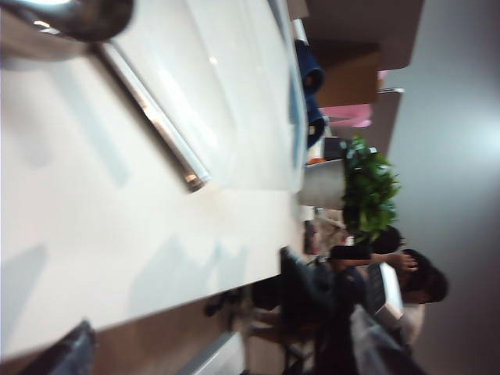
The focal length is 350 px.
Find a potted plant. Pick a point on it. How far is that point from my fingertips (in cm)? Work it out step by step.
Where the fingertips would meet: pixel (224, 326), depth ≈ 21.8 cm
Potted plant: pixel (358, 185), depth ≈ 94.3 cm
Forward = object depth − fingertip depth = 94.3 − 21.8 = 72.5 cm
Right of the fingertips ≈ 29.3 cm
Down from the fingertips ≈ -9.4 cm
Straight-line distance = √(forward² + right² + down²) = √(72.5² + 29.3² + (-9.4)²) = 78.8 cm
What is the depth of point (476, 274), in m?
3.330
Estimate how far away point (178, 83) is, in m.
0.378
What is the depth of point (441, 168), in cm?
325.4
